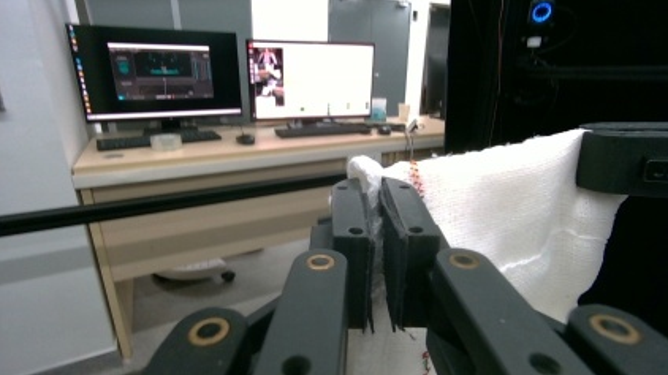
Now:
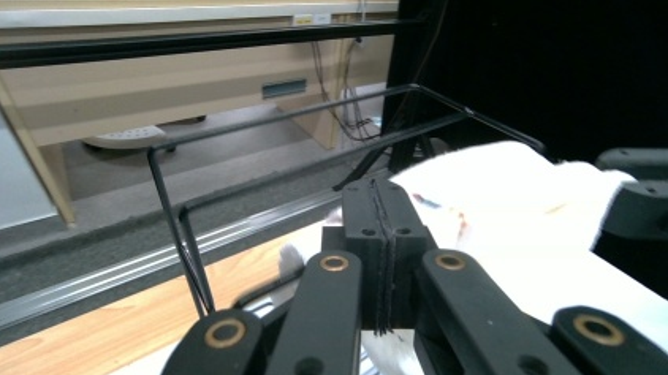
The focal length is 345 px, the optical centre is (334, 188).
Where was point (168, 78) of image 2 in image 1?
[234, 216]
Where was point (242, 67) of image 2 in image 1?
[301, 203]
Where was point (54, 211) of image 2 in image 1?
[114, 345]
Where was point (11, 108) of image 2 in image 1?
[101, 248]
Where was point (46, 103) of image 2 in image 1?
[129, 242]
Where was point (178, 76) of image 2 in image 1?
[242, 214]
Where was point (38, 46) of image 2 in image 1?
[134, 201]
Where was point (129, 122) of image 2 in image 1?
[195, 257]
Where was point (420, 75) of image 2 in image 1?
hidden
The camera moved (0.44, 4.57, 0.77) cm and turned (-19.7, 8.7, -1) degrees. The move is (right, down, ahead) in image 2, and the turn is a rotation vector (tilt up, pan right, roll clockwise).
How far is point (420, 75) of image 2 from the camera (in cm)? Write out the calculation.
Same point in image 1: hidden, so can't triangulate
Estimated depth ~ 136.9 cm
